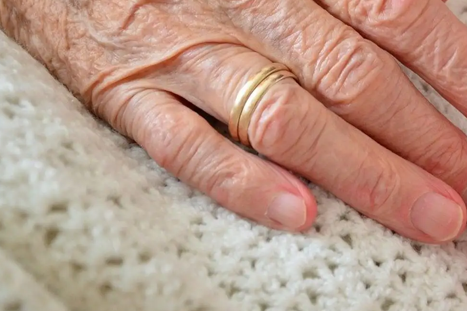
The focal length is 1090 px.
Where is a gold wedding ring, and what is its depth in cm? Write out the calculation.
Pixel: (253, 99)
Opposite edges: (231, 137), (278, 63)
Size in pixels = √((278 − 231)² + (137 − 63)²) = 88 px
Actual size ≈ 2.1 cm
Depth = focal length × actual size ÷ size in pixels = 1090 × 2.1 ÷ 88 = 26.0 cm
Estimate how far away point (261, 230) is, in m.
0.25
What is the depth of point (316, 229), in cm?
25.2
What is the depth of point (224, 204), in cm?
25.3
